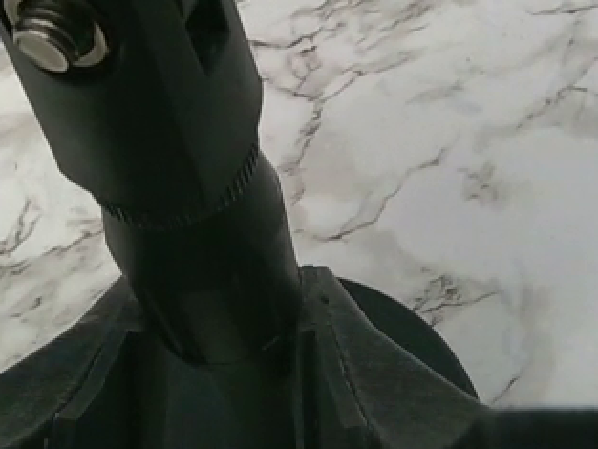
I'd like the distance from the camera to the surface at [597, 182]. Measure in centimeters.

Around 25.1 centimeters.

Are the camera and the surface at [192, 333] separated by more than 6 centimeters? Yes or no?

Yes.

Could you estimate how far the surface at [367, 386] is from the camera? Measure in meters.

Around 0.087 meters.

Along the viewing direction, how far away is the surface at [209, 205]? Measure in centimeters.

Around 9.7 centimeters.

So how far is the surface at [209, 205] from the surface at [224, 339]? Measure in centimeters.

Around 3.5 centimeters.

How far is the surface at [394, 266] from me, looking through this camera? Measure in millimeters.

Around 245 millimeters.

